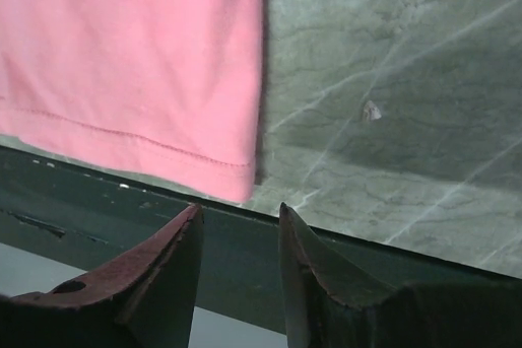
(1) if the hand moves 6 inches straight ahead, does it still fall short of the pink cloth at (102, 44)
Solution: no
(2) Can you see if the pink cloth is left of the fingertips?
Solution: yes
